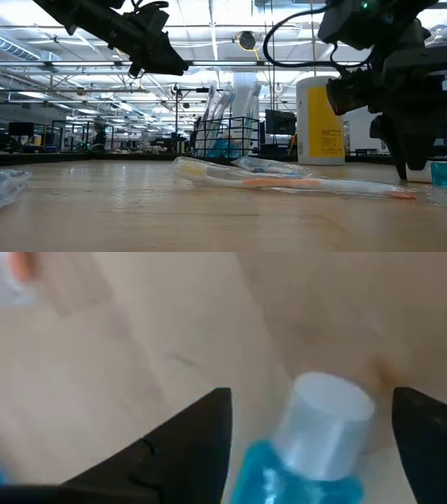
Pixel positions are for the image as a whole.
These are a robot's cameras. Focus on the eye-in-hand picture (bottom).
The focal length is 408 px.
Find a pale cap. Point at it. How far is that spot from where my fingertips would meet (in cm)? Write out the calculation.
Where the fingertips would meet: at (311, 401), depth ≈ 10.9 cm
Pale cap: at (302, 472), depth ≈ 11.4 cm
Forward = object depth − fingertip depth = 11.4 − 10.9 = 0.5 cm
Right of the fingertips ≈ -0.2 cm
Down from the fingertips ≈ 2.1 cm
Straight-line distance = √(forward² + right² + down²) = √(0.5² + (-0.2)² + 2.1²) = 2.2 cm
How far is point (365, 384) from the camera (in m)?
0.117
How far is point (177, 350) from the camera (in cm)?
13.6
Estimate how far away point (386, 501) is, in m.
0.126
